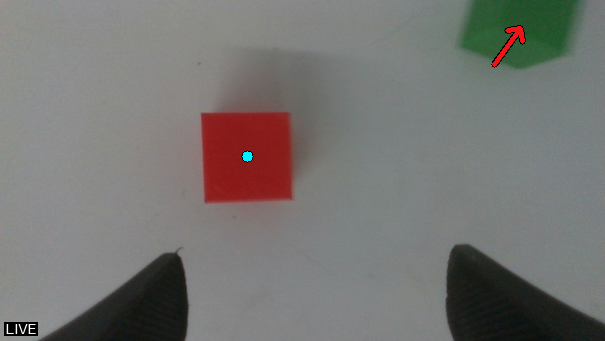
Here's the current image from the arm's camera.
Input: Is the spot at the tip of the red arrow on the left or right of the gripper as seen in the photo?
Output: Right.
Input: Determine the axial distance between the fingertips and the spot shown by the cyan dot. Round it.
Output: Approximately 5 inches.
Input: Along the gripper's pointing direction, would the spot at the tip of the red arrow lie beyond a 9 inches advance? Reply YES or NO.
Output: NO.
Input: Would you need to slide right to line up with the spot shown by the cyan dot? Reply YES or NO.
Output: NO.
